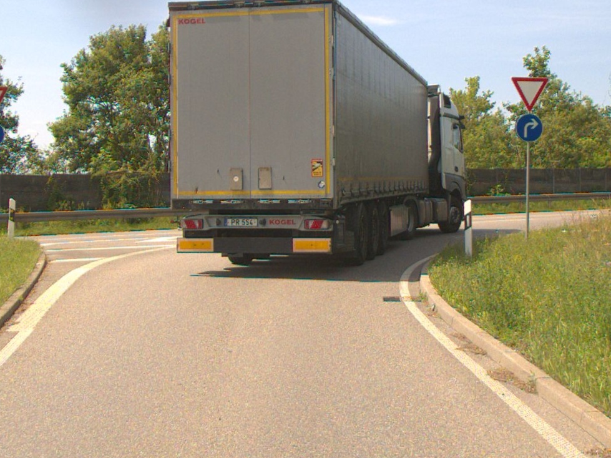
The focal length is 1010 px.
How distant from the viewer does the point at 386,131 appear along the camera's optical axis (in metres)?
19.7

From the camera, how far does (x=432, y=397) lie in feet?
23.1

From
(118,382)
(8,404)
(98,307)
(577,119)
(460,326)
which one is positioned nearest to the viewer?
(8,404)

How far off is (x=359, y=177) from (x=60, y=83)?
3679cm

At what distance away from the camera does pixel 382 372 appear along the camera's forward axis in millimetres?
7954

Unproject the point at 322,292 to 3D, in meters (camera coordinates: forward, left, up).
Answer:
(13.25, -0.22, -0.79)

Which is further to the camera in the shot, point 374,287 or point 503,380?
point 374,287

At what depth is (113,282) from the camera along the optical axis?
14511 mm

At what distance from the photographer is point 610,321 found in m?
8.77

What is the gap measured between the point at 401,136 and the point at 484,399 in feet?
50.5

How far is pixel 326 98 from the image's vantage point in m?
14.2

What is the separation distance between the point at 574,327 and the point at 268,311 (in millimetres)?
3736

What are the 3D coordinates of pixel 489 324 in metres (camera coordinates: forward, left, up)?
(9.51, -1.72, -0.84)

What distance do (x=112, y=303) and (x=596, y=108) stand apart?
51.0 metres

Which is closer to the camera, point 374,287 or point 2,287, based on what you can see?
point 2,287

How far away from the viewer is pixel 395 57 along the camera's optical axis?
21.4 meters

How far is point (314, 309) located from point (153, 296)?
7.76 ft

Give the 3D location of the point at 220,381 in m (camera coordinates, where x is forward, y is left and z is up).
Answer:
(7.54, 0.63, -1.08)

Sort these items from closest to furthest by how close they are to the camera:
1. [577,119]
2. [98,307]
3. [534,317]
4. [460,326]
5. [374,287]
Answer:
[534,317]
[460,326]
[98,307]
[374,287]
[577,119]

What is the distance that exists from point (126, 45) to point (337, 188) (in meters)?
36.4

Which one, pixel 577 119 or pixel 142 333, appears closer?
pixel 142 333

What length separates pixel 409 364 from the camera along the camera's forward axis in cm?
824

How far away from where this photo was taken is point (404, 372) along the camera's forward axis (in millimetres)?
7930
